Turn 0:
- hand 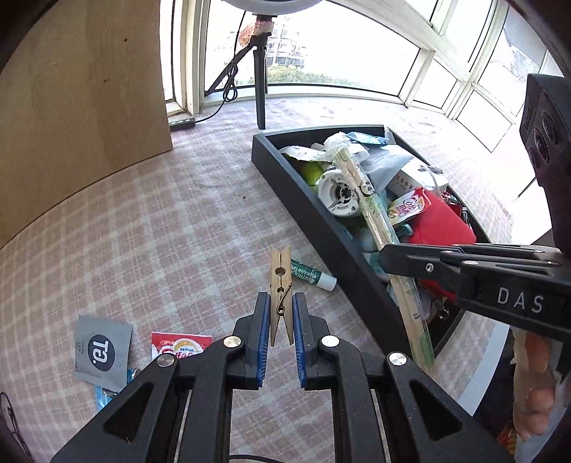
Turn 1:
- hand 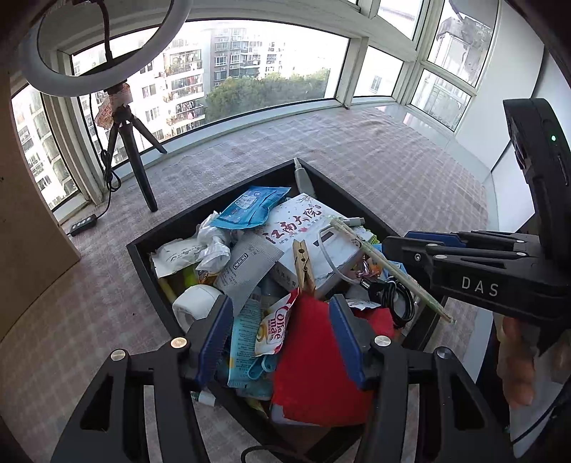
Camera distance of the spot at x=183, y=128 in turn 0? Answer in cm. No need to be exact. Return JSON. {"answer_cm": 34}
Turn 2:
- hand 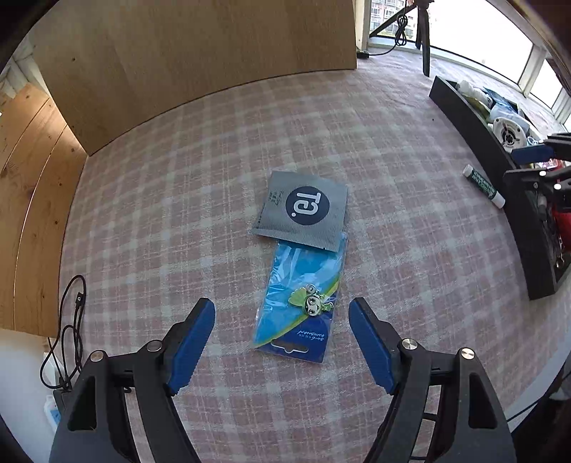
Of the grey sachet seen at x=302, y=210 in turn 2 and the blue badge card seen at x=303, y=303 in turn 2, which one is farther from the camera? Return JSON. {"answer": "grey sachet"}
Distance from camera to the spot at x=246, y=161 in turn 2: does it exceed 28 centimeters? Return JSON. {"answer": false}
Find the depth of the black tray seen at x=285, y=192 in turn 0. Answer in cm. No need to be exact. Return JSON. {"answer_cm": 26}
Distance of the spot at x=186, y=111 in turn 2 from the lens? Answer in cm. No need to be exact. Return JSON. {"answer_cm": 27}
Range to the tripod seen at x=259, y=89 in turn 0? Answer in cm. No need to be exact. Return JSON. {"answer_cm": 33}
